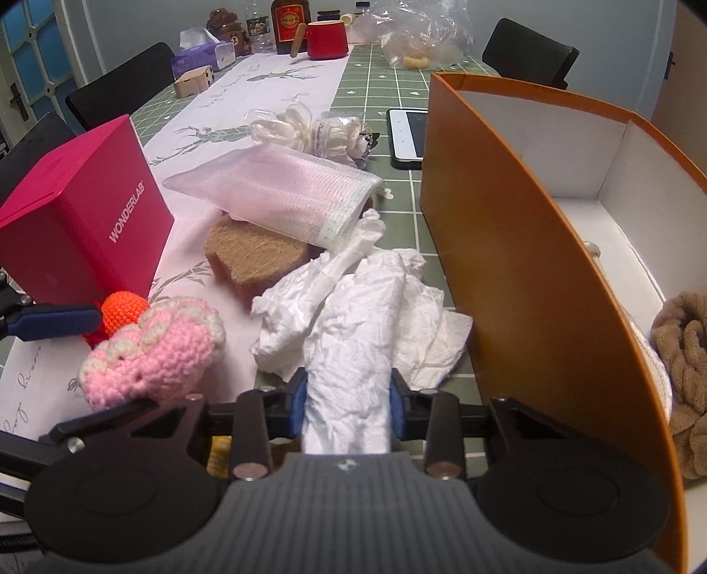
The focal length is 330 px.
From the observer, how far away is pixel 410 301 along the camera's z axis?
0.549 feet

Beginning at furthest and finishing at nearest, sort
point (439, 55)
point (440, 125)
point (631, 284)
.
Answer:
point (439, 55) → point (631, 284) → point (440, 125)

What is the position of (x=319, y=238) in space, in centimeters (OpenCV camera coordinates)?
(-1.8, -3.7, 20.3)

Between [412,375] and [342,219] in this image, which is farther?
[342,219]

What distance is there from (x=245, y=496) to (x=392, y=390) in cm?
8.0

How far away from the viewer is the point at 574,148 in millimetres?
227

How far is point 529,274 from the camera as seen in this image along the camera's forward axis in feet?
0.38

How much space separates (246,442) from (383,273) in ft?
0.38

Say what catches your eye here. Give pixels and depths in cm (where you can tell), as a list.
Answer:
- white mesh pouch (283, 194)
- phone (408, 137): 33.2 cm
- pink WONDERLAB box (84, 220): 15.4 cm
- crumpled white paper towel (353, 326): 13.9 cm
- orange crochet ball (123, 309): 17.9 cm
- orange box (507, 264): 13.4 cm

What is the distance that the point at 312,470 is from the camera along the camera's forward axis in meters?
0.05

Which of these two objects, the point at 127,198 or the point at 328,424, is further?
the point at 127,198

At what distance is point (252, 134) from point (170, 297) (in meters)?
0.17

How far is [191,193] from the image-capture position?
0.738 feet

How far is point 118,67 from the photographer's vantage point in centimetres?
53.6

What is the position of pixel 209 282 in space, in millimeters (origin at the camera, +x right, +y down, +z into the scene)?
(-106, -12, 237)

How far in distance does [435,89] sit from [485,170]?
86mm

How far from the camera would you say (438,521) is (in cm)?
4.0

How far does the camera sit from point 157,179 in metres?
0.34
